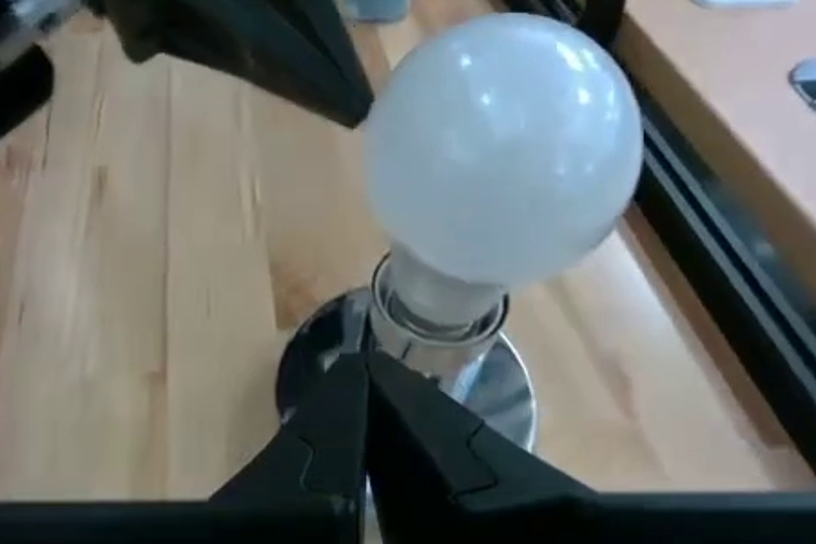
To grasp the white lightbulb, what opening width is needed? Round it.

The white lightbulb: about 6 cm.

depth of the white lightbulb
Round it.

Around 11 cm.

